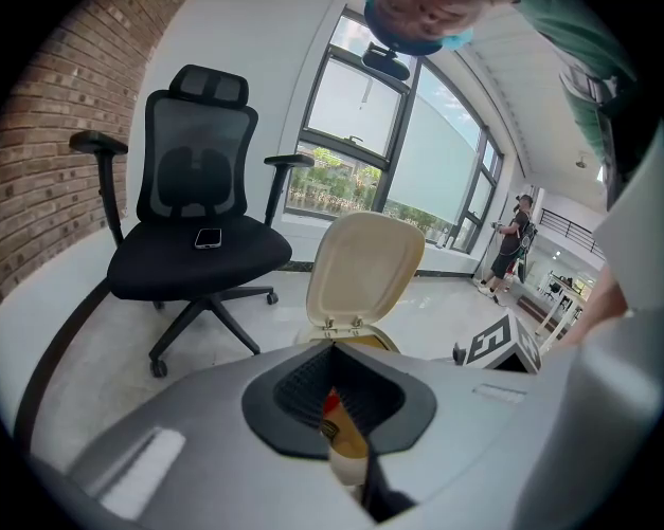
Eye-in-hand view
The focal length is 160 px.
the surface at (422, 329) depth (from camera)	40.1 in
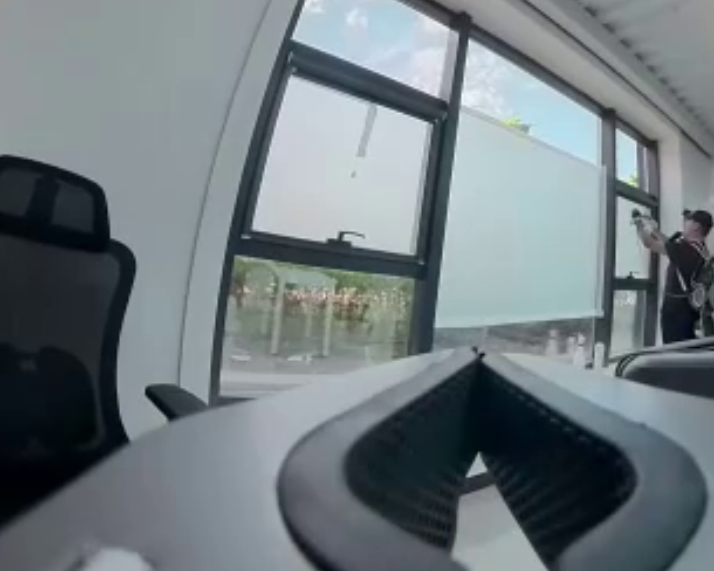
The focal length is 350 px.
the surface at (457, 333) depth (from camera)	73.0 in
